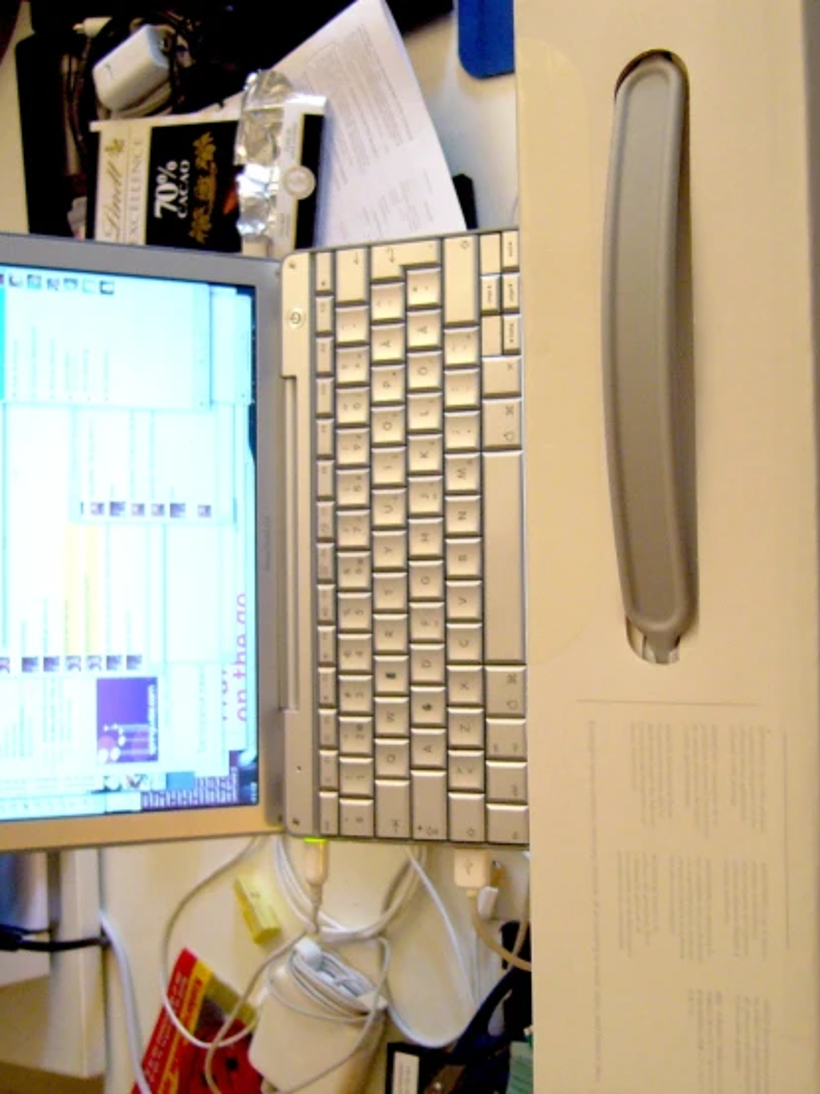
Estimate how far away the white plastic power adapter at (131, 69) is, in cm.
91.3
